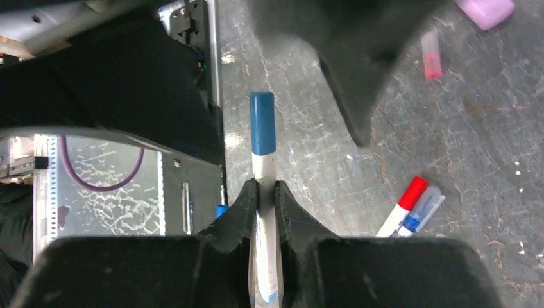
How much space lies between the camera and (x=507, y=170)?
217 mm

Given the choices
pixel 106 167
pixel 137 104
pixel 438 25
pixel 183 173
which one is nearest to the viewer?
pixel 137 104

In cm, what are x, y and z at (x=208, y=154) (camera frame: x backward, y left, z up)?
(-14.7, 3.3, 0.0)

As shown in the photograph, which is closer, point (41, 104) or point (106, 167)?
point (41, 104)

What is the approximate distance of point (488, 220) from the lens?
8.73 inches

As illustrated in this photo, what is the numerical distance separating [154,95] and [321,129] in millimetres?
207

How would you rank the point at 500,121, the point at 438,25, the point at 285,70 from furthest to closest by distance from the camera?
the point at 285,70
the point at 438,25
the point at 500,121

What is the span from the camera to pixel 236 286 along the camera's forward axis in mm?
62

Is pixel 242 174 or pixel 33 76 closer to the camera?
pixel 33 76

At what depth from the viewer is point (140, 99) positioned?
112 millimetres

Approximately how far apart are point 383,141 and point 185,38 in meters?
0.30

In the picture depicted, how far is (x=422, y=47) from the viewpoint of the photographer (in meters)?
0.24

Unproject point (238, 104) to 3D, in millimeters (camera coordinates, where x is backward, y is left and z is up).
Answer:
(-355, 41, 65)

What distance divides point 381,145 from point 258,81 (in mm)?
164

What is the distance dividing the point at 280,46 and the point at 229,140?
131mm

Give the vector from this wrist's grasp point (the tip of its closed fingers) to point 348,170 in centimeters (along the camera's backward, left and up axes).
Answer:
(-13.2, -8.0, 0.1)

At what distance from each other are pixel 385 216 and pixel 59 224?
64.9 centimetres

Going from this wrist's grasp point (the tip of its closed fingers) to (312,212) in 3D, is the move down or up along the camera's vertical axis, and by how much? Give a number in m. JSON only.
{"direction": "down", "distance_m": 0.045}

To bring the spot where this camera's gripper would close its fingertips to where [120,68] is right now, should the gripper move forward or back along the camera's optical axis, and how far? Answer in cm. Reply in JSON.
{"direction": "back", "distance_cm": 4.4}

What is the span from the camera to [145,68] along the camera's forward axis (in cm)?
11.5

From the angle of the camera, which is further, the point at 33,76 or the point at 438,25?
the point at 438,25

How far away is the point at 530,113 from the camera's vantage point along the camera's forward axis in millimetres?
211

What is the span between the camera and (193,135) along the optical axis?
0.14 metres

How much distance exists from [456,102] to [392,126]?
0.05 m

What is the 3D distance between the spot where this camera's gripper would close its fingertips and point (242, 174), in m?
0.20

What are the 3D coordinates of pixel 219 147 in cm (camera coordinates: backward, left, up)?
(-15.7, 2.9, 0.4)

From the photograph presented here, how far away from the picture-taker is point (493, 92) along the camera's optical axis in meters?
0.22
